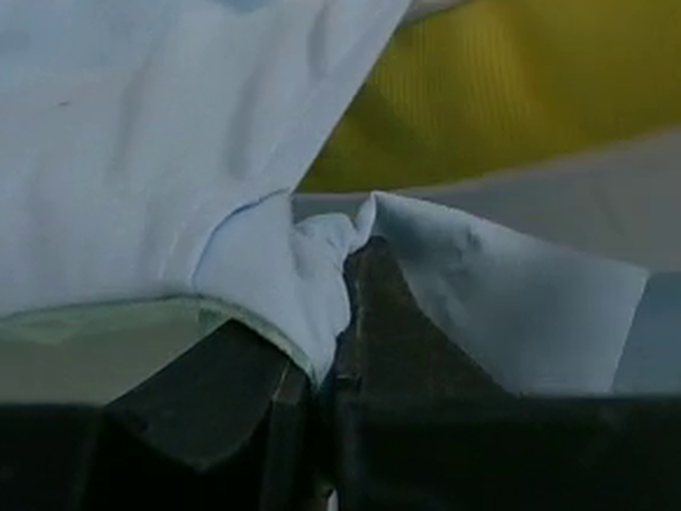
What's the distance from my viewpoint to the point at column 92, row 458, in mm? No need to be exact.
39 millimeters
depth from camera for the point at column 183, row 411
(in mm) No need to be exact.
81 millimeters
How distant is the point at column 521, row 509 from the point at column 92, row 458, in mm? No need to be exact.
18 millimeters
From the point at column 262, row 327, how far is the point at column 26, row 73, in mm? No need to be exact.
492 millimeters
